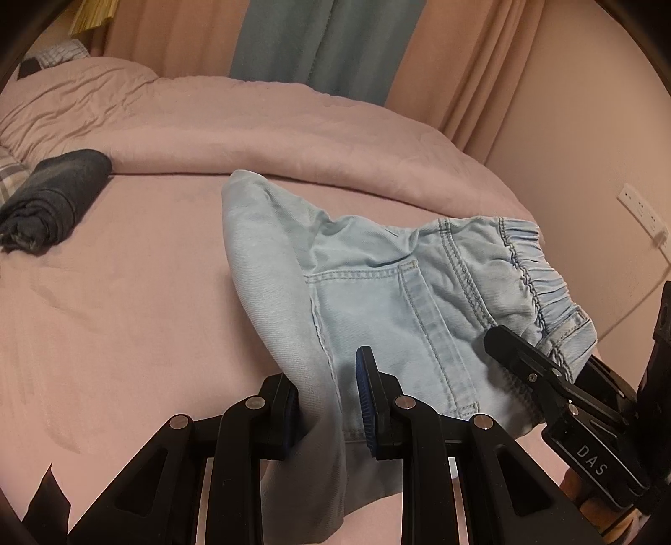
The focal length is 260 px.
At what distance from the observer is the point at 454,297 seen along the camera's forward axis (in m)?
0.15

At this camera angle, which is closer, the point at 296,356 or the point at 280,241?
the point at 296,356

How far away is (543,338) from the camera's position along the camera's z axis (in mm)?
121

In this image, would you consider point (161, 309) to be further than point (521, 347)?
Yes

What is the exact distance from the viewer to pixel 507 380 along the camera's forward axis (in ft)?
0.41

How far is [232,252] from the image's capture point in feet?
0.39

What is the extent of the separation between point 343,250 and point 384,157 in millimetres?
388

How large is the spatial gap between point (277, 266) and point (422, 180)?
1.507 ft

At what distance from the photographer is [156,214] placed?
29.2cm

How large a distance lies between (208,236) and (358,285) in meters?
0.23

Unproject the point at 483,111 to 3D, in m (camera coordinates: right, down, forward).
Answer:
(0.753, -0.891, 0.932)

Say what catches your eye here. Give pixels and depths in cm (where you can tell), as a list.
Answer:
- pink bed sheet (126,293): 20.5 cm
- dark rolled garment (54,197)
- pants (377,272): 15.6 cm

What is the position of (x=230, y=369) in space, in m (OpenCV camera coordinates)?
(-0.089, 0.070, 0.197)

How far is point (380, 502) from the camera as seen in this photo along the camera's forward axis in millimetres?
150

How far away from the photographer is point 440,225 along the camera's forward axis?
173 millimetres

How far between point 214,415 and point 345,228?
0.556 ft

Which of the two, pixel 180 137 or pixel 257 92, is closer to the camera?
pixel 180 137

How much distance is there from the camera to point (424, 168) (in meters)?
0.48
